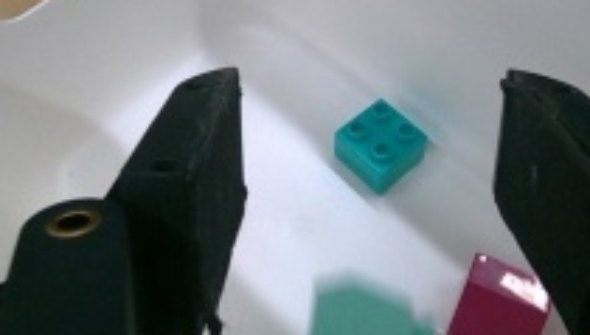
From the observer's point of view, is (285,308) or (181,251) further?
(285,308)

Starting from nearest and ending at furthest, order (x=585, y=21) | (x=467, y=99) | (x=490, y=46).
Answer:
(x=585, y=21)
(x=490, y=46)
(x=467, y=99)

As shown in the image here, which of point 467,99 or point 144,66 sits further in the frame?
point 144,66

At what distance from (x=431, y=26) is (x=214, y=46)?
0.442 feet

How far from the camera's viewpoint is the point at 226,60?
33.9 centimetres

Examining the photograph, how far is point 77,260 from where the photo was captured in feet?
0.210

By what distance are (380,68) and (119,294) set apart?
0.849ft

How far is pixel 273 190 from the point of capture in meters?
0.301

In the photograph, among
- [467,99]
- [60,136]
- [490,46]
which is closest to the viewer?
[490,46]

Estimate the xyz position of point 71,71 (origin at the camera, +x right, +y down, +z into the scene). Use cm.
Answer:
(-10.7, -4.6, 29.3)

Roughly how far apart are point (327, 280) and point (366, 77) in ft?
0.345

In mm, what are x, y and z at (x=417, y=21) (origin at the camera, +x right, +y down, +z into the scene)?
(53, -63, 257)

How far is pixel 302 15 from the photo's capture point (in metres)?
0.322

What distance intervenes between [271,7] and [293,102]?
0.184ft

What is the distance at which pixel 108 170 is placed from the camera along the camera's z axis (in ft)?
1.033

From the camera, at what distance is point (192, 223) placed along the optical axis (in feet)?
0.247

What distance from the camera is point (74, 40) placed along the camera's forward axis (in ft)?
0.933

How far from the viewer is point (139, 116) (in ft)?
1.076

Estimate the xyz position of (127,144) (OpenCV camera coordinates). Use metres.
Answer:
(-0.086, -0.012, 0.322)

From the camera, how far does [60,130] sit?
0.307 metres

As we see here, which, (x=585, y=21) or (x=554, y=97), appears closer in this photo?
(x=554, y=97)

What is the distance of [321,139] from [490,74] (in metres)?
0.095

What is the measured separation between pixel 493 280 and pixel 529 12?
10.0cm
